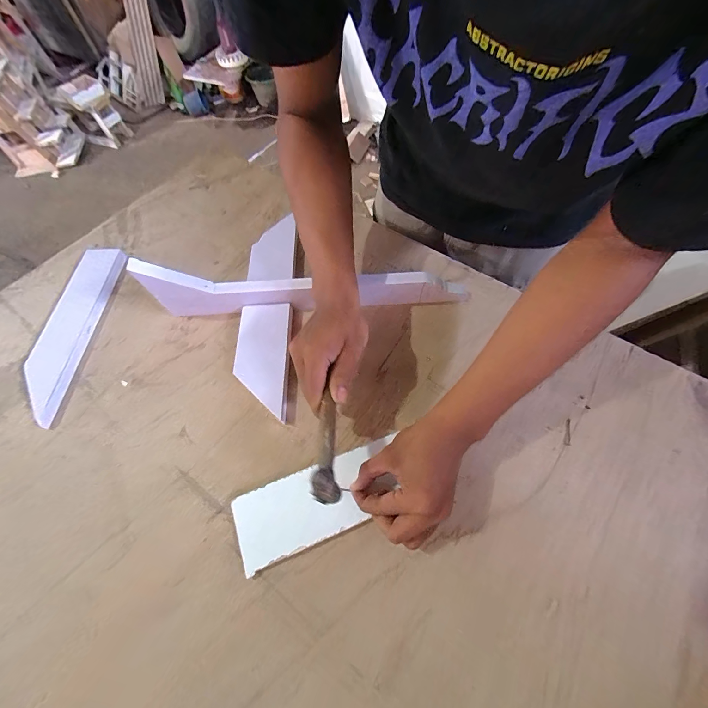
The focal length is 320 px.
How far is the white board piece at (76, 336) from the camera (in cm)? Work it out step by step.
Edge pixels: (115, 248), (35, 423)
True size: about 29.3 cm
Apparent size = sqrt((115 - 35)^2 + (423 - 248)^2) = 192 px
Depth = focal length * true size / apparent size = 320 * 29.3 / 192 = 48.8 cm
